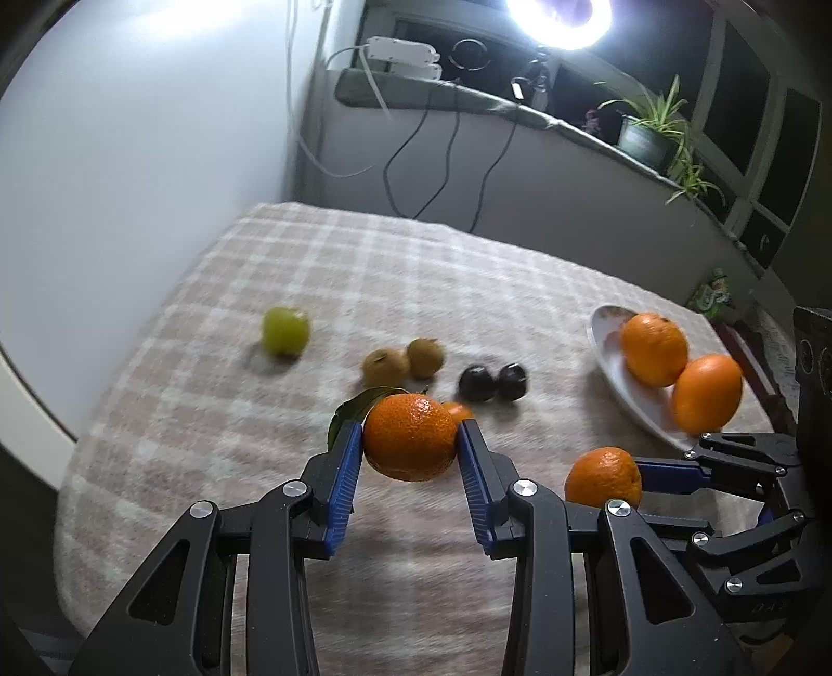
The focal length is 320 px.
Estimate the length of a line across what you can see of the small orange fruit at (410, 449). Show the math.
Real size: about 3.4 cm
Edge pixels: (410, 393), (410, 481)
Size in pixels = 481 - 393 = 88 px
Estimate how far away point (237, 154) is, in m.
0.301
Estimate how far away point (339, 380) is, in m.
0.195
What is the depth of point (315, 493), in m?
0.078
